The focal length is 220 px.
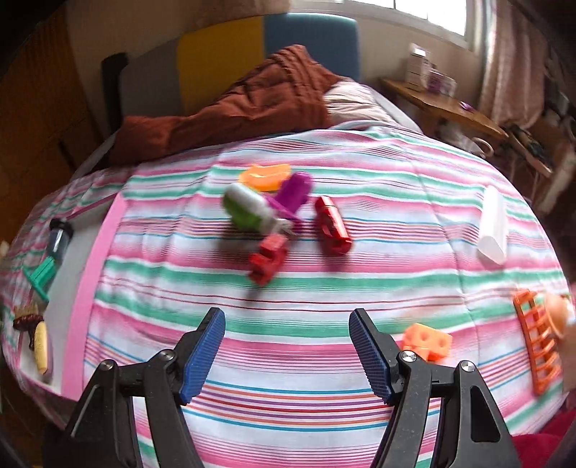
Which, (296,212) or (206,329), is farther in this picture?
(296,212)

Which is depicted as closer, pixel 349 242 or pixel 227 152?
pixel 349 242

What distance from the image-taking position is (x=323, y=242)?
231mm

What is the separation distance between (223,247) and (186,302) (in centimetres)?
7.1

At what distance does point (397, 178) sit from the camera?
11.30 inches

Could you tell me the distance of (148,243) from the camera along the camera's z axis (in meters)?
0.240

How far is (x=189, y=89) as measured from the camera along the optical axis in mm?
685

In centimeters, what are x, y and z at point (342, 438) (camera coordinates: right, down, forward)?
(4.1, 13.7, 11.5)

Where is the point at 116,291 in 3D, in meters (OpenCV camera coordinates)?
(-0.193, 0.045, 0.195)

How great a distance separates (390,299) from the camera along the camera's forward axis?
0.604 feet

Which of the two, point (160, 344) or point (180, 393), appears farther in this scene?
point (160, 344)

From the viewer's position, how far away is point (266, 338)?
0.173 metres

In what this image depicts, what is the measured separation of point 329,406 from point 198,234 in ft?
0.731

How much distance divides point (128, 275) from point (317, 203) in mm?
235

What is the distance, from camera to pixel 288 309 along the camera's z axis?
18.6cm

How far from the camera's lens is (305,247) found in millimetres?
228

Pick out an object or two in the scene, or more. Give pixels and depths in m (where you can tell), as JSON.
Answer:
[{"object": "white block", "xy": [493, 225]}, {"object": "orange block", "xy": [427, 342], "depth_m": 0.136}, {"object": "brown quilt", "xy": [234, 108], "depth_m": 0.355}, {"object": "wooden bedside table", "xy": [446, 106], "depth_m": 0.555}]

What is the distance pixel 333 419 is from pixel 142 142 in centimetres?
52.2
